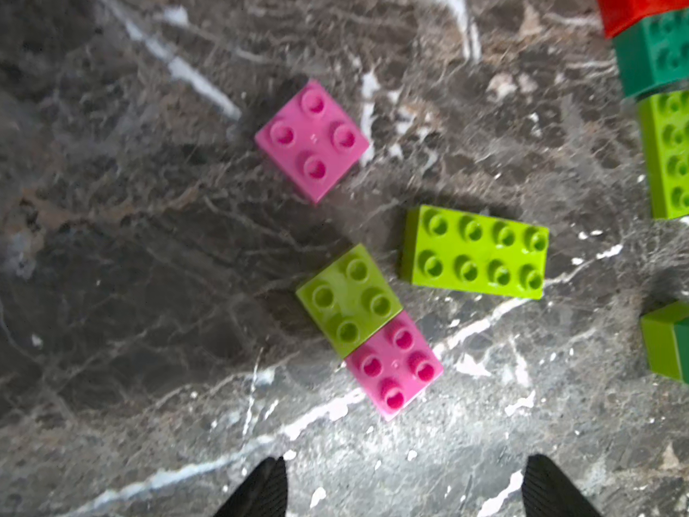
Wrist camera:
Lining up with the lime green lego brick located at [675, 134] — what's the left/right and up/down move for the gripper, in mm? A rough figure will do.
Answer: 150 to the right, 57 up
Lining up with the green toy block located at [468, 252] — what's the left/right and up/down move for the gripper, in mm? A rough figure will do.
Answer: 30 to the right, 21 up
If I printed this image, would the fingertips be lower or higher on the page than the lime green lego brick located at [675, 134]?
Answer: lower
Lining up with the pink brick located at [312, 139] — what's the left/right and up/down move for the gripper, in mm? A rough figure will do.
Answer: 33 to the left, 65 up
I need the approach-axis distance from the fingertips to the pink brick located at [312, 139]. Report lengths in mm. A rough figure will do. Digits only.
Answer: 82
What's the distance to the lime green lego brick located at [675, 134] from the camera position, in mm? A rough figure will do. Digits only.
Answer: 199
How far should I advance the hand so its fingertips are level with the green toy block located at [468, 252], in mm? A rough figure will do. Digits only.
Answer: 82
